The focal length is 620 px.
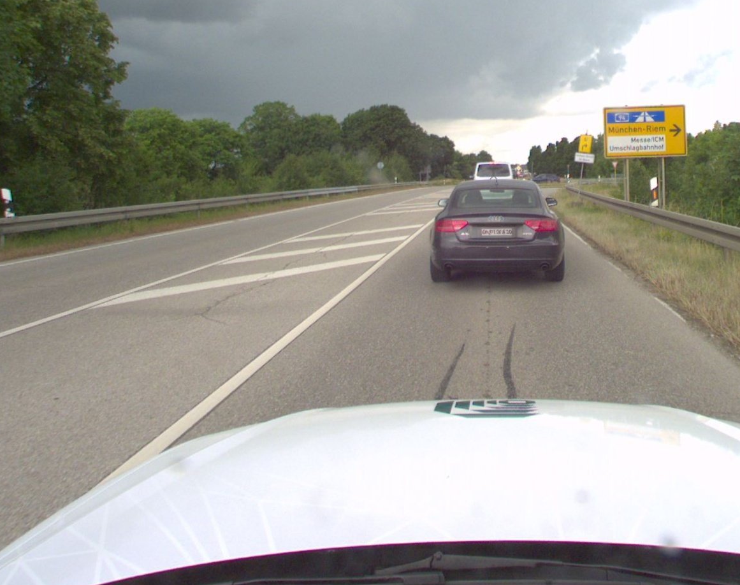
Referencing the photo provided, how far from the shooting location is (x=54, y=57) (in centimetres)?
2356

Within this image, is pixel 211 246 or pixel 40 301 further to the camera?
pixel 211 246

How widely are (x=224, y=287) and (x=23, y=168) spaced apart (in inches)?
433

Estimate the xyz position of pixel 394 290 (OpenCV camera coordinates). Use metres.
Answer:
(0.36, -0.04, 8.20)

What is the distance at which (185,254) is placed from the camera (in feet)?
41.4

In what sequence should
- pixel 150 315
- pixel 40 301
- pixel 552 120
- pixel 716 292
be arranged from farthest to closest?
pixel 552 120
pixel 40 301
pixel 150 315
pixel 716 292

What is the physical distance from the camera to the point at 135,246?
1430 cm

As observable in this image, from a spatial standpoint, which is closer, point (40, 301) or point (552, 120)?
point (40, 301)

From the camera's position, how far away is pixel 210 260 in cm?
1178

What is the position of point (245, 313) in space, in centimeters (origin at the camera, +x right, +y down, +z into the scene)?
(-128, 17, 724)

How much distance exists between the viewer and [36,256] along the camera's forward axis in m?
13.1

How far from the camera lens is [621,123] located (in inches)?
659

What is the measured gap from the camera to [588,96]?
16.8 meters

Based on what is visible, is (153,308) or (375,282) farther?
(375,282)

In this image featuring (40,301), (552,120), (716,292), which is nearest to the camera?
(716,292)

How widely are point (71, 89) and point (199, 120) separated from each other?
6117 centimetres

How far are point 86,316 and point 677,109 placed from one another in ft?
51.5

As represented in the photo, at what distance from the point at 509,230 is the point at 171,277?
17.0ft

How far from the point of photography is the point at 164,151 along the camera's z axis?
206ft

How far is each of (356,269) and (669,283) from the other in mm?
4679

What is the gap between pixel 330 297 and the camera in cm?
788

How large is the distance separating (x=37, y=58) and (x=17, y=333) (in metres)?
17.1

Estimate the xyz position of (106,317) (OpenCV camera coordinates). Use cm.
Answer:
(-272, 18, 739)
